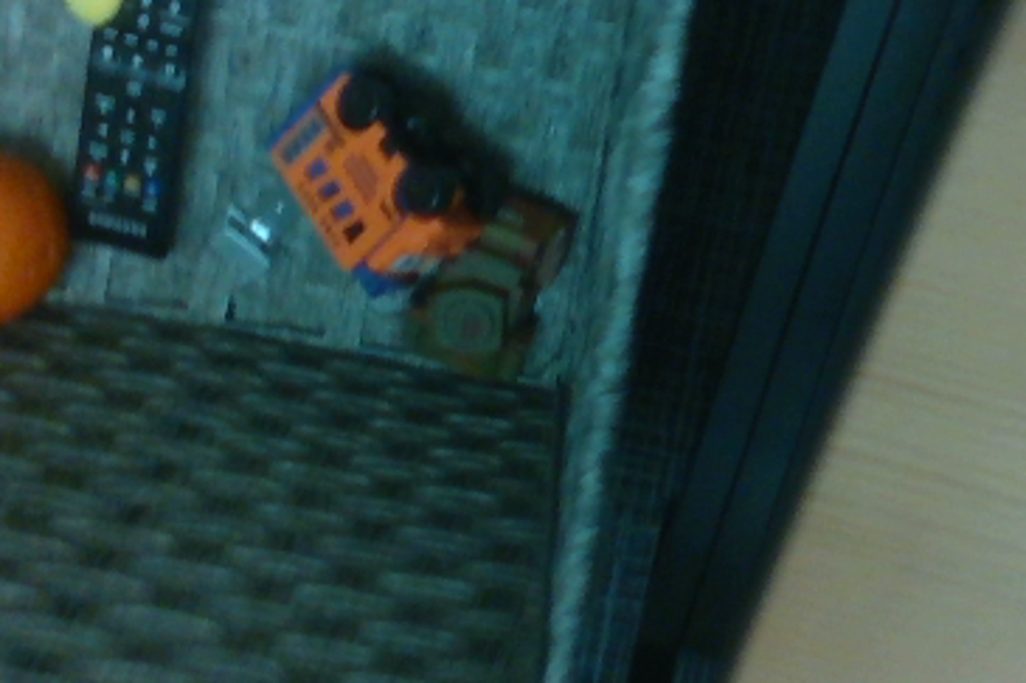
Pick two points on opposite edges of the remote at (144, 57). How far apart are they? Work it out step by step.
True span ≈ 4.5 cm
Edge pixels: (92, 50), (192, 64)
Span in pixels = √((192 - 92)² + (64 - 50)²) = 101 px
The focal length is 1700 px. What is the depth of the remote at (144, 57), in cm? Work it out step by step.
Distance = focal length · true span / span in pixels = 1700 · 4.5 / 101 = 75.7 cm
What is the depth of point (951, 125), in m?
0.28
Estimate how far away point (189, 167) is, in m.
0.76
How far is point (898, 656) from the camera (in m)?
0.31
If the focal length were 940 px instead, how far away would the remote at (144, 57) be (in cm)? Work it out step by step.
Distance = focal length · true span / span in pixels = 940 · 4.5 / 101 = 41.9 cm
